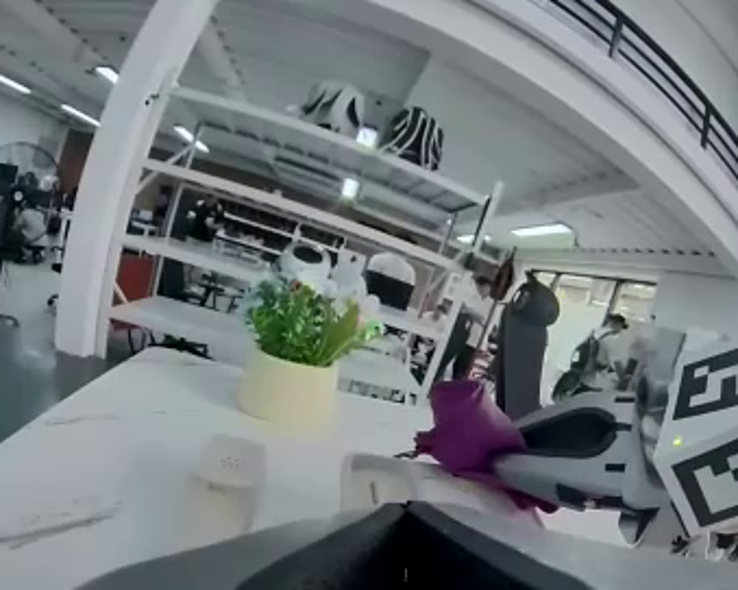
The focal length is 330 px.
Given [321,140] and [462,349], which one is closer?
[321,140]

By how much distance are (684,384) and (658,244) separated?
441.5 centimetres

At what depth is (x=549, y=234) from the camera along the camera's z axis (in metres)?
3.883

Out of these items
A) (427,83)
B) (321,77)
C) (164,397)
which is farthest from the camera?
(321,77)

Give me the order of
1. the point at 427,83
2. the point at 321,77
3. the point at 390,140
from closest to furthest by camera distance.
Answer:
1. the point at 390,140
2. the point at 427,83
3. the point at 321,77

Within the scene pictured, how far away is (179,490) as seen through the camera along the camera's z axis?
21.9 centimetres

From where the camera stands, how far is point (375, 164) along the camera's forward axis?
6.099 feet

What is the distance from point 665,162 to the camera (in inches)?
70.34

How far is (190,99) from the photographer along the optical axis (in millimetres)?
1600

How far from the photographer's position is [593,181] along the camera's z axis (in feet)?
8.714

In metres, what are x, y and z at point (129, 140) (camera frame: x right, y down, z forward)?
(-1.253, -0.829, 1.483)

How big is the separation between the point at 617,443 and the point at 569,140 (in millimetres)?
2926

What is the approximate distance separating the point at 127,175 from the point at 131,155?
11.0 centimetres

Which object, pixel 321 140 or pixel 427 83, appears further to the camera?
pixel 427 83

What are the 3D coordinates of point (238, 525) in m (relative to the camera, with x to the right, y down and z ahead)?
(-0.093, 0.154, 0.185)

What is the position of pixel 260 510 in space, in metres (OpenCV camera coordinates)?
(-0.092, 0.171, 0.227)

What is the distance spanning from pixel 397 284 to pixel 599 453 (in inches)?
98.15

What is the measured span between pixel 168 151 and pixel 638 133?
20.472 feet

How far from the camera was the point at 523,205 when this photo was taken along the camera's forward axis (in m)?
3.661

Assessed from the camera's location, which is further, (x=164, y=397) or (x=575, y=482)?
(x=164, y=397)

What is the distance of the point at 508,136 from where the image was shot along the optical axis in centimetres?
263.7

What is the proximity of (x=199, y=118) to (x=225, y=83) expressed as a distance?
5.238ft

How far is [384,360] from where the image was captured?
2.381 meters
